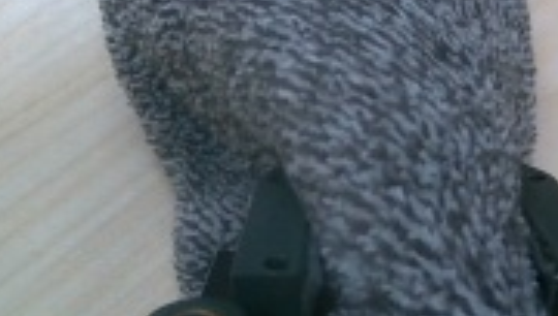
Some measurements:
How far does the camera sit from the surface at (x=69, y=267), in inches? 5.2 in
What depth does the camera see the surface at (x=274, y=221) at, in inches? 3.1 in
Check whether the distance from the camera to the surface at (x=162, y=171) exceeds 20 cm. no
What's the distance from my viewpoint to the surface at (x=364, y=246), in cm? 7.1 cm
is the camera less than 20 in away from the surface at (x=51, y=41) yes
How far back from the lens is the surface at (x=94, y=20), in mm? 162 mm
